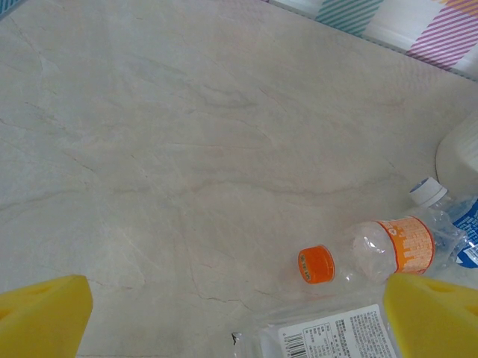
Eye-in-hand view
Ignoring the half of the frame that the orange cap @ (316, 261) is missing from, which half remains to look at, left or right? Return JSON. Answer: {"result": "right"}
If the robot visits the orange cap @ (316, 261) first and then the bottle @ (417, 242), which way does it travel between them, right or left? Return JSON. Answer: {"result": "right"}
